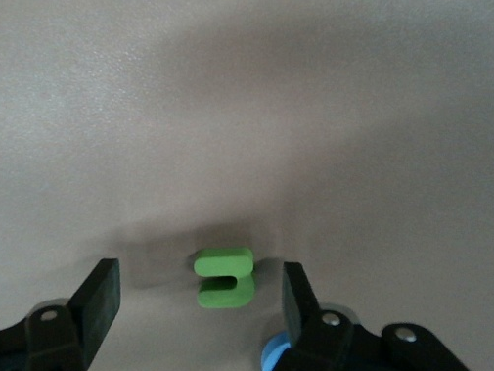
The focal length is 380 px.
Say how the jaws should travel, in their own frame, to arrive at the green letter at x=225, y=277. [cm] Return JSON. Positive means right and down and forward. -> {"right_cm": 1.1, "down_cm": -0.5, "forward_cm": -0.1}
